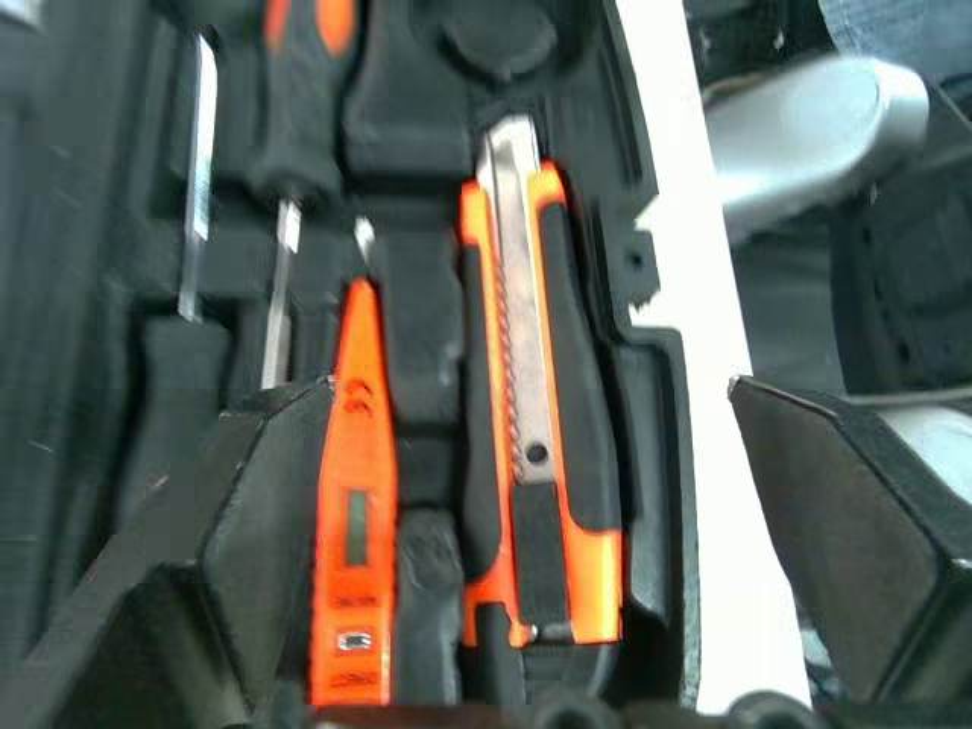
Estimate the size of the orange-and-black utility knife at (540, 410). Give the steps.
Actual size ≈ 13.3 cm
Edge pixels: (539, 161), (543, 683)
Apparent size = √((543 - 539)² + (683 - 161)²) = 522 px
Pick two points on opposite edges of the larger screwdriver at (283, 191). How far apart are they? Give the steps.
Actual size ≈ 2.0 cm
Edge pixels: (254, 189), (331, 196)
Apparent size = √((331 - 254)² + (196 - 189)²) = 77 px
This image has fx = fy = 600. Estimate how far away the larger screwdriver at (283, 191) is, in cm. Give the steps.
Distance from the camera = focal length × actual size / apparent size = 600 × 2.0 / 77 = 15.6 cm
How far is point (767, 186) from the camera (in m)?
0.375
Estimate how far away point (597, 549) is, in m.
0.132
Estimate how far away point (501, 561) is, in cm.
13.6
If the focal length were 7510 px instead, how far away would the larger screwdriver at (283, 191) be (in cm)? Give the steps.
Distance from the camera = focal length × actual size / apparent size = 7510 × 2.0 / 77 = 195.1 cm
